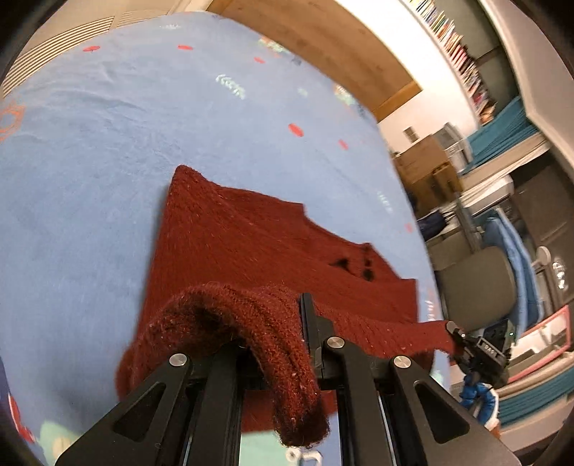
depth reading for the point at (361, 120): 117 cm
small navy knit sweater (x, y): not in view
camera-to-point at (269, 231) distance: 29 cm
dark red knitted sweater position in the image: (251, 244)
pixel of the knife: not in frame
